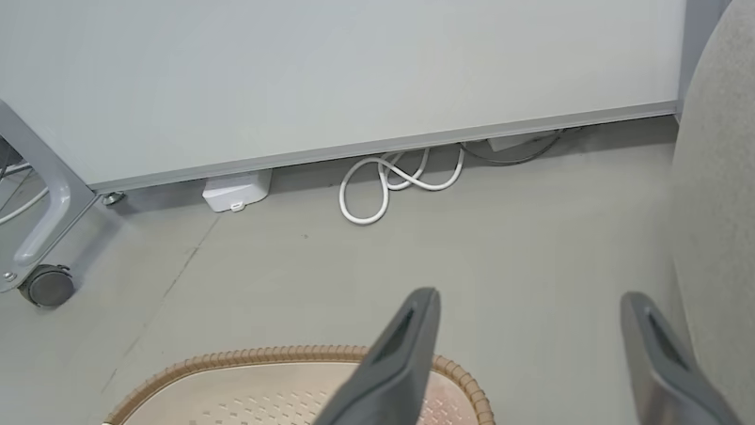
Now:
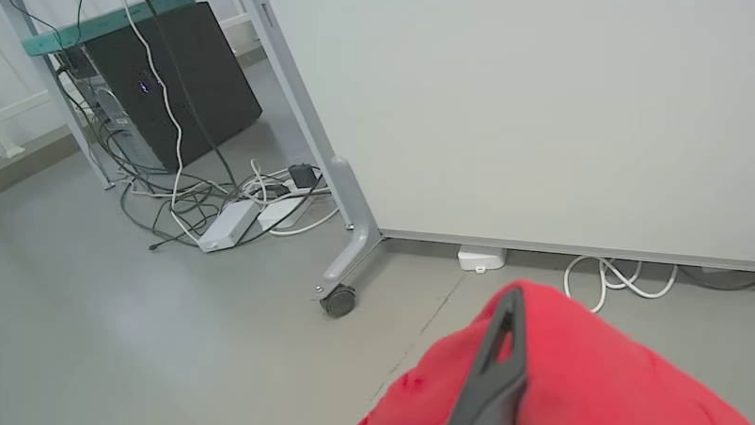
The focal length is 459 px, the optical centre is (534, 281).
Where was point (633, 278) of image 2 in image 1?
[417, 174]
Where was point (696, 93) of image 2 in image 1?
out of view
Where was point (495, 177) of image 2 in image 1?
[199, 74]
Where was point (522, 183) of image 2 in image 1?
[236, 76]
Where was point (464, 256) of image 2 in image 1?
[210, 194]
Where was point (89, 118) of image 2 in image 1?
out of view
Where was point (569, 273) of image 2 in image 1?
[345, 185]
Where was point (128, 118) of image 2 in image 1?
out of view
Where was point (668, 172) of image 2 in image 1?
[401, 22]
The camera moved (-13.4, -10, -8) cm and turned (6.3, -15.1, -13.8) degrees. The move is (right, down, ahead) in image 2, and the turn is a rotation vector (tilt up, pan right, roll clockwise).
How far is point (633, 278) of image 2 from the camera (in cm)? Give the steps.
Match in image 1: (417, 174)
Lens distortion: small
Without the rotation = (417, 174) rotated by (-6.3, 15.1, 13.8) degrees = (562, 218)
Parallax in x = 562 - 633 = -71 px
Pixels from centre = 562 - 534 = 28 px
Depth = (focal length * move right - pixels from centre * move ahead) / parallax = (459 * (-13.4) - 28 * (-8)) / (-71) = (-6150.6 - (-224)) / (-71) = -5926.6 / (-71) = 83.5 cm
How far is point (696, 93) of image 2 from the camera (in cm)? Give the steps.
Match in image 1: out of view, so can't triangulate
Depth by eye: about 57.9 cm
